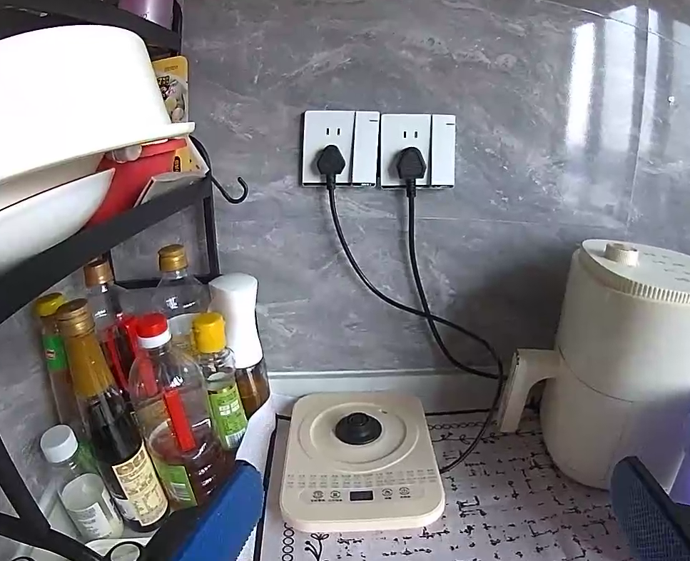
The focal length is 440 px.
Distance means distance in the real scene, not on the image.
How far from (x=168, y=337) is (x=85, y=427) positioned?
0.124 metres

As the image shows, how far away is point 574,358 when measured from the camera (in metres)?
0.413

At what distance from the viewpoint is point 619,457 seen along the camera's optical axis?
1.228 feet

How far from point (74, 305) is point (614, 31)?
0.676 m

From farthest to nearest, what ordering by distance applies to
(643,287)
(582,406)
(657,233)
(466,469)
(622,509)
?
(657,233) → (466,469) → (582,406) → (643,287) → (622,509)

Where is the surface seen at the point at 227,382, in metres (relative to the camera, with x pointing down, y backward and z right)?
(0.110, -0.476, -0.136)

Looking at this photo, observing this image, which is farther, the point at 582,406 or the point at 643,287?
the point at 582,406

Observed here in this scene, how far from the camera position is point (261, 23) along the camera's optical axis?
1.484ft

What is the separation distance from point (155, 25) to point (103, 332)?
12.66 inches

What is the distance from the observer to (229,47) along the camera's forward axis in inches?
18.17

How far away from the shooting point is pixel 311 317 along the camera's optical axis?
1.879ft

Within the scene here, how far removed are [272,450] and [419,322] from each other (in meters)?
0.254

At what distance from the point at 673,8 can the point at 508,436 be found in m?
0.667

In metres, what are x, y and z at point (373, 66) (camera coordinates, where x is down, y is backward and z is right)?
(-0.249, -0.469, 0.022)

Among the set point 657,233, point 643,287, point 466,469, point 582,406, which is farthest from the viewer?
point 657,233

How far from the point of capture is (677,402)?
0.334 m

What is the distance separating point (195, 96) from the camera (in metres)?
0.481

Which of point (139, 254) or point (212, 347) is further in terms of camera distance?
point (139, 254)

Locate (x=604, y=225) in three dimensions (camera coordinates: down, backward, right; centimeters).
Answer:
(-8.6, -52.0, 34.5)

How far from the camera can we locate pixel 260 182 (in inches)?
20.29

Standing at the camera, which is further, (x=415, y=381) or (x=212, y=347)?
(x=415, y=381)

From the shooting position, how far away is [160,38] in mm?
378

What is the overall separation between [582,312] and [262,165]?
396 millimetres
